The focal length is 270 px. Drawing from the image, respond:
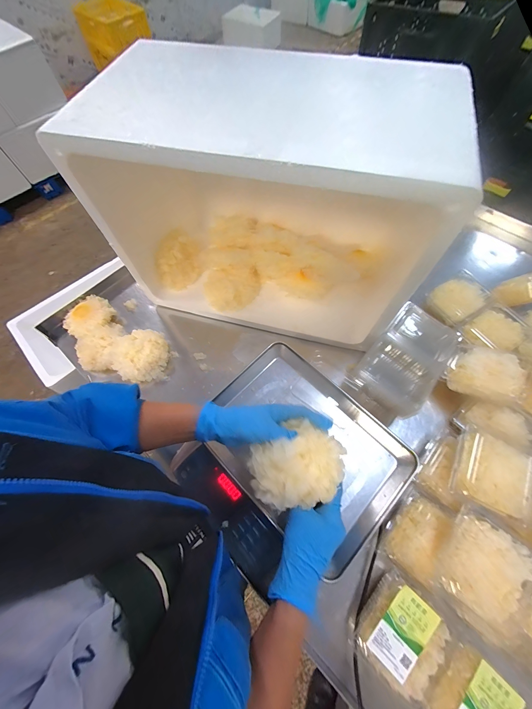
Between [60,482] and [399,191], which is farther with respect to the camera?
[399,191]

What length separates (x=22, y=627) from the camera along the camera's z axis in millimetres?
157

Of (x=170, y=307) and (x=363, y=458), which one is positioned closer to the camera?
(x=363, y=458)

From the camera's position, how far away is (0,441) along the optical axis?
0.20 metres

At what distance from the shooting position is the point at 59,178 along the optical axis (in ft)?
6.83

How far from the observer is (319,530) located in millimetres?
341

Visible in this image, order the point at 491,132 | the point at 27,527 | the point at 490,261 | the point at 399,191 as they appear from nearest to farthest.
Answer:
1. the point at 27,527
2. the point at 399,191
3. the point at 490,261
4. the point at 491,132

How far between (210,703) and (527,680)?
0.48 m

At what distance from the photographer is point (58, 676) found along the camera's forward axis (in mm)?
148

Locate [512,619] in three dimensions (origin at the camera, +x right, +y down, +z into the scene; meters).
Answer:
(0.330, 0.355, 0.360)

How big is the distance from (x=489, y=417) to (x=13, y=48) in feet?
9.91

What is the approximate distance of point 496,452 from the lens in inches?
17.16

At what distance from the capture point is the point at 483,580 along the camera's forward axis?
37.7 cm

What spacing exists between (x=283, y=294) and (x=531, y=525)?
1.990 feet

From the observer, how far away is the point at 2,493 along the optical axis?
0.18 meters

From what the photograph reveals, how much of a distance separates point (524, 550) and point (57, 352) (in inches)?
59.96

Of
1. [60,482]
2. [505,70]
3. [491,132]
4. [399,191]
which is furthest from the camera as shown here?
[505,70]

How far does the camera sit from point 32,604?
168 mm

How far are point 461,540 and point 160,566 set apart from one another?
41.5 cm

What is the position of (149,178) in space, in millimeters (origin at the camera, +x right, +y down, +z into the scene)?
(-234, -355, 543)

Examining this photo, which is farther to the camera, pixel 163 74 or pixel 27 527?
pixel 163 74

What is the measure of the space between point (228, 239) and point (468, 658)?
2.854 ft

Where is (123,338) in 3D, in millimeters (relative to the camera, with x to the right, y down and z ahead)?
(-333, -38, 628)
